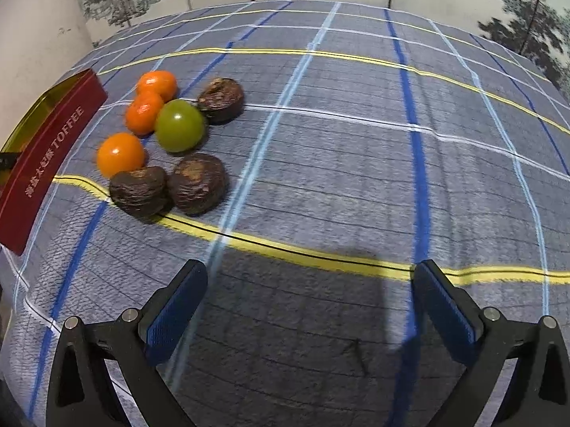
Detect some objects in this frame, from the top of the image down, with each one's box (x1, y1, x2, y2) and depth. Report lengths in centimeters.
1. small orange fruit: [136, 70, 177, 102]; 17.7 cm
2. dark brown dried mushroom: [197, 78, 244, 124]; 16.2 cm
3. small orange fruit: [124, 91, 164, 136]; 15.2 cm
4. green round fruit: [155, 99, 207, 153]; 13.7 cm
5. small orange fruit: [96, 133, 146, 178]; 12.9 cm
6. dark brown dried mushroom: [168, 153, 228, 215]; 11.8 cm
7. dark brown dried mushroom: [109, 166, 170, 221]; 10.9 cm

